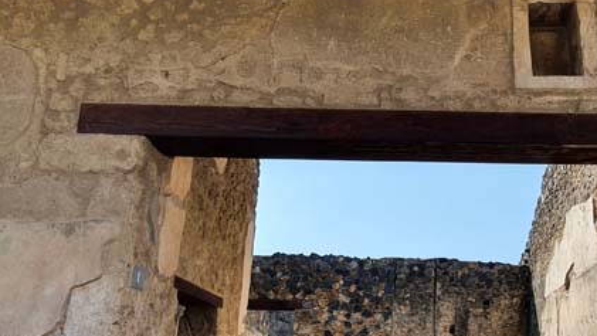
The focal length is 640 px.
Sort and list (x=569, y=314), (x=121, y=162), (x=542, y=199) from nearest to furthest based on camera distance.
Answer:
(x=121, y=162) → (x=569, y=314) → (x=542, y=199)

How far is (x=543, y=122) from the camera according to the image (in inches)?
158

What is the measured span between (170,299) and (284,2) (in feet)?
7.43

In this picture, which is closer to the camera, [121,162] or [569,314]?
[121,162]

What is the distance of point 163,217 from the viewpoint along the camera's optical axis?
188 inches

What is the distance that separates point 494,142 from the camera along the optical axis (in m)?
4.11

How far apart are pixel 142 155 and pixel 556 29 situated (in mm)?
3027

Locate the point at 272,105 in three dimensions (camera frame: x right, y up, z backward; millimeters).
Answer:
(-129, 390, -4432)

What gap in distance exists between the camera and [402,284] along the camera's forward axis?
44.1ft

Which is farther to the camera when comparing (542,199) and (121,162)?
(542,199)

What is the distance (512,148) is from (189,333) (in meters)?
3.80

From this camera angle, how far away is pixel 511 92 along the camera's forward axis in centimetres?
418

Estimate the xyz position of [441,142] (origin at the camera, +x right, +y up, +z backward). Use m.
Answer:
(0.96, 0.17, -4.22)

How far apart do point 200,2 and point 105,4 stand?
0.63 meters

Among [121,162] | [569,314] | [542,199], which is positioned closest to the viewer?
[121,162]

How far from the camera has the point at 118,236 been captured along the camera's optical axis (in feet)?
14.0

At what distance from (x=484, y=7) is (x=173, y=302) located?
3.09 meters

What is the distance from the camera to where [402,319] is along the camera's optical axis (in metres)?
13.1

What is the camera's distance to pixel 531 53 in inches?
177

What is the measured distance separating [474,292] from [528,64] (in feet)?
31.4

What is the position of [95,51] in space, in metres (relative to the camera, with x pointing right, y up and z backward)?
(-1.28, 0.73, -4.77)

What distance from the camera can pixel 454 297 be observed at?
13.0 metres
